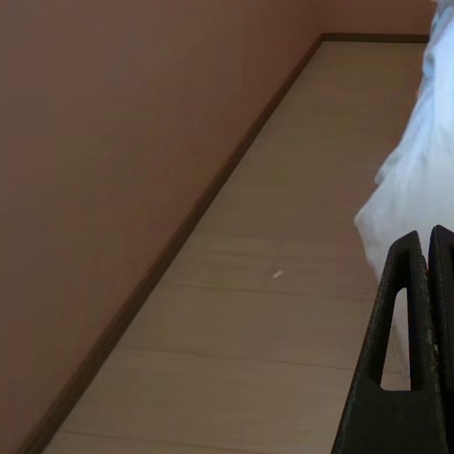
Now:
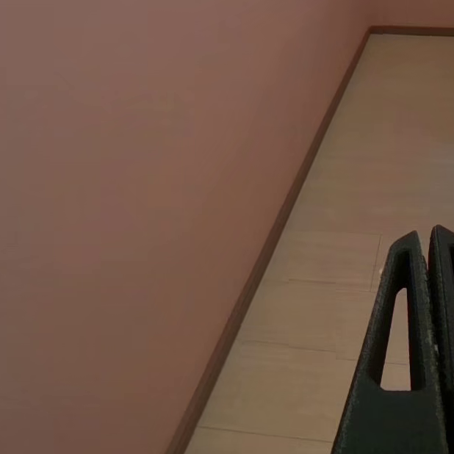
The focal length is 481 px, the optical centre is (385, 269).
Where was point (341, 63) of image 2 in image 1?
[278, 70]
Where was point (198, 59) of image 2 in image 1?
[49, 71]
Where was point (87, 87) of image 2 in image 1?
out of view
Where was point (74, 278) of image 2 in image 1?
out of view
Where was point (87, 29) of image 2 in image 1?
out of view
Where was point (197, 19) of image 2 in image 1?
[44, 32]
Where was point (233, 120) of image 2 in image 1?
[107, 129]
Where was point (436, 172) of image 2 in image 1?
[355, 177]
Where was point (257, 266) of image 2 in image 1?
[152, 271]
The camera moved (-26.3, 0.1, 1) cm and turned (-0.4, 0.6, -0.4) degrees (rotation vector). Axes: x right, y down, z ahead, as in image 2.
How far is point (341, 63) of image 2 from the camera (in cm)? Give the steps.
Same point in image 1: (278, 70)
Lens distortion: small
Without the rotation = (278, 70) rotated by (0.4, -0.6, 0.4) degrees = (274, 65)
Shift in x = 274 − 341 = -67 px
Pixels from centre = 274 − 385 = -111 px
Depth = (focal length × move right − pixels from centre × move ahead) ÷ shift = (481 × (-26.3) − (-111) × 1) ÷ (-67) = (-12650.3 − (-111)) ÷ (-67) = -12539.3 ÷ (-67) = 187.2 cm
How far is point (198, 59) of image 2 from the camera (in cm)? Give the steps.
Same point in image 1: (49, 71)
Lens distortion: too large to triangulate
Depth by eye ≈ 76.9 cm
